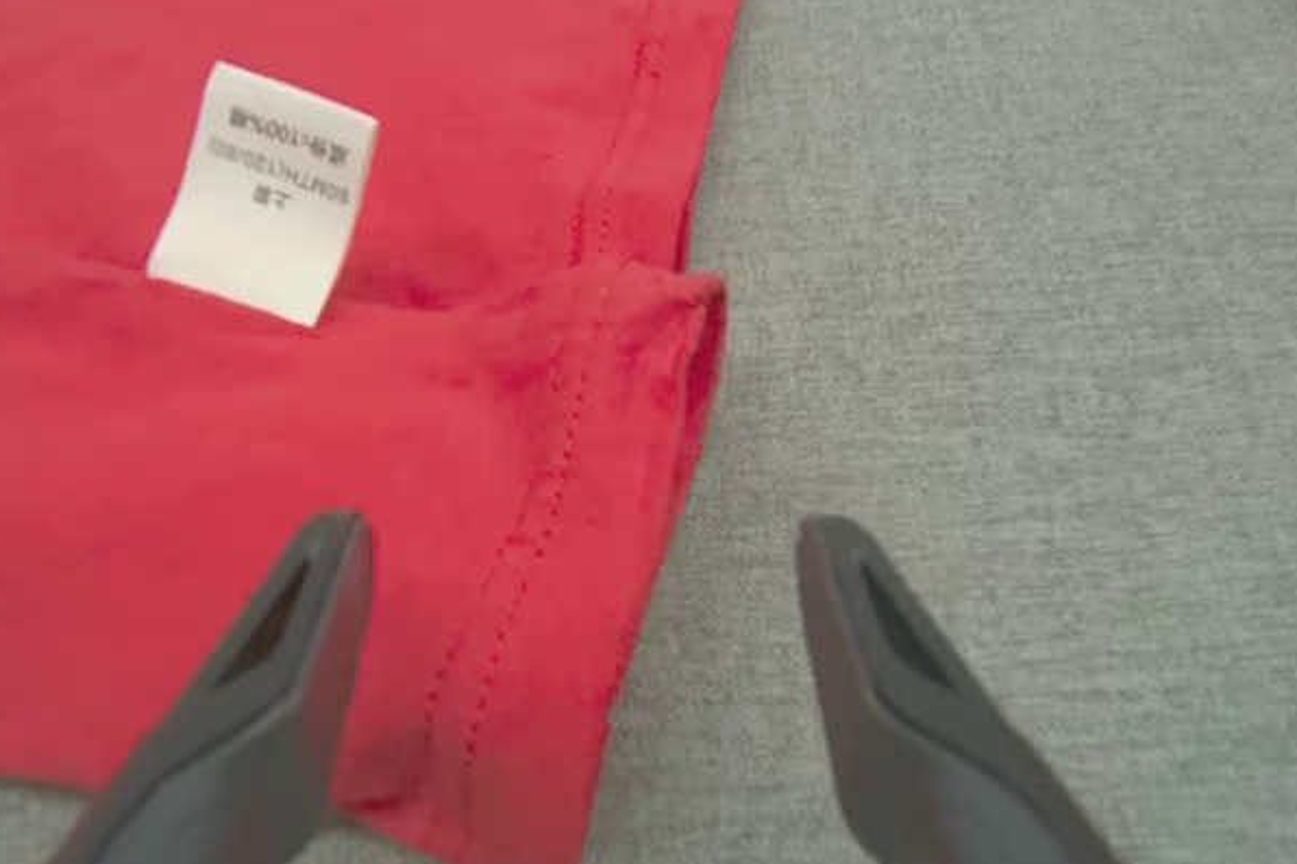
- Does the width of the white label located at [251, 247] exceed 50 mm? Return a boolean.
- false
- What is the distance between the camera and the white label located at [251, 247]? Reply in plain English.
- The scene depth at the white label located at [251, 247] is 160 mm.
